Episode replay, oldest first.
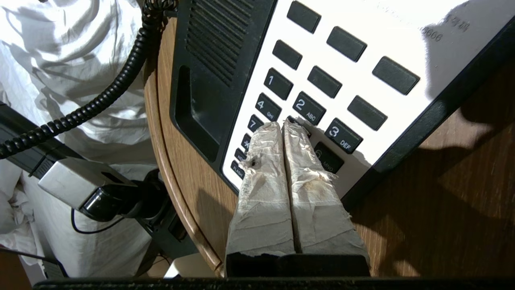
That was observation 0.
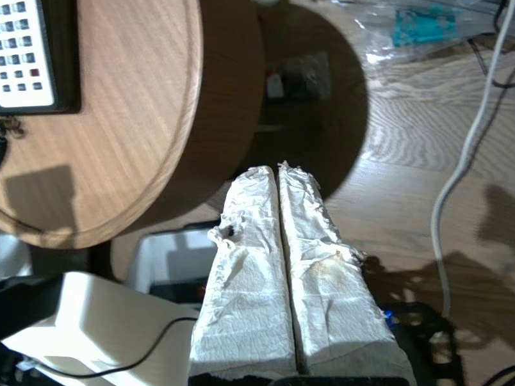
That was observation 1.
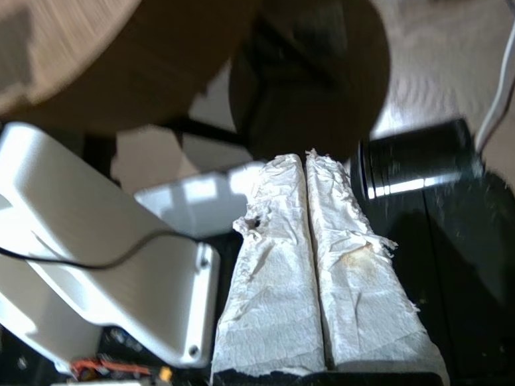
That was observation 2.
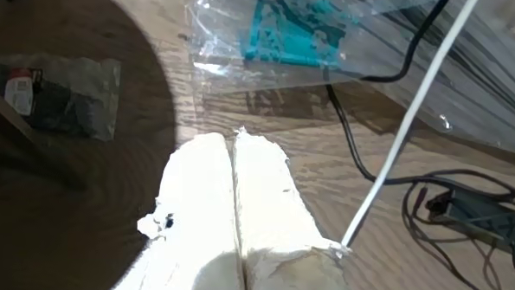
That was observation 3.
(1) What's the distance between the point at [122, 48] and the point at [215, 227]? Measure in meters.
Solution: ~0.650 m
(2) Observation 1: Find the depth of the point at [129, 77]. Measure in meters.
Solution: ~0.379 m
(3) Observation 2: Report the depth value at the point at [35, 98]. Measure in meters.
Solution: ~0.358 m
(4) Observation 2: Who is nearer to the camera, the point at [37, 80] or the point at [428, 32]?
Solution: the point at [37, 80]
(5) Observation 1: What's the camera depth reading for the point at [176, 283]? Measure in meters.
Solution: ~0.802 m
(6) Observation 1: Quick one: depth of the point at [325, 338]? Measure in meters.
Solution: ~0.074 m
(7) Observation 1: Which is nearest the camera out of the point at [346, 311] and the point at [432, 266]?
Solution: the point at [346, 311]
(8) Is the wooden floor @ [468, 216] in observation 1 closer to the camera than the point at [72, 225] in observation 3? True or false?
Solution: false
